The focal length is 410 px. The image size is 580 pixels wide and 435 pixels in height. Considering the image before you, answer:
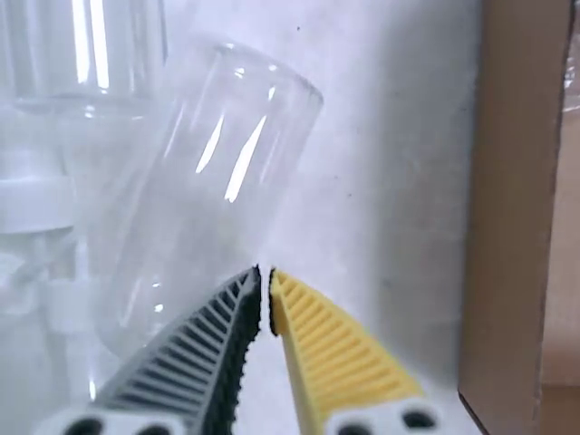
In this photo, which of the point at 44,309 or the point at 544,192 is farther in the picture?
the point at 44,309

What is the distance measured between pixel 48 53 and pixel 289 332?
0.407 ft

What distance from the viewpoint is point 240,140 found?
145 mm

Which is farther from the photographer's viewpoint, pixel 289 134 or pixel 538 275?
pixel 289 134

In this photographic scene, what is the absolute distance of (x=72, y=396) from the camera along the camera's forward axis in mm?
153

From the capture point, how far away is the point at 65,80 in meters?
0.140

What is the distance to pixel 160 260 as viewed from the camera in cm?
15.0

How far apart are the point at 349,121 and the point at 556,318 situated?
10.4 cm

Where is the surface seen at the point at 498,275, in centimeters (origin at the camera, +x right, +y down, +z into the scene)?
(6.4, 1.7, 12.6)

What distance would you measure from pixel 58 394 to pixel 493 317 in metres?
0.156

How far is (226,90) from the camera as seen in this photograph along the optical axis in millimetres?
142

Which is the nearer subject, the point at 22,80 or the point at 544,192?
the point at 544,192

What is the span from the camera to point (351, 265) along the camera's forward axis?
0.487 ft

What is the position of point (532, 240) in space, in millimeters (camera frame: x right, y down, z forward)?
(63, 6, 107)

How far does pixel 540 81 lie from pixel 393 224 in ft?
0.205

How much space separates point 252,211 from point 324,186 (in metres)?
0.028

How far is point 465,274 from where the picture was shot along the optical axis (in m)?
0.150

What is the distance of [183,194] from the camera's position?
5.79 inches

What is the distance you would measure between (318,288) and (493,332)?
58 mm

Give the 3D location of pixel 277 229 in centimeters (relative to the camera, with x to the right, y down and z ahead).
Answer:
(-0.5, 0.4, 14.8)

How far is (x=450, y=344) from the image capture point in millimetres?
151
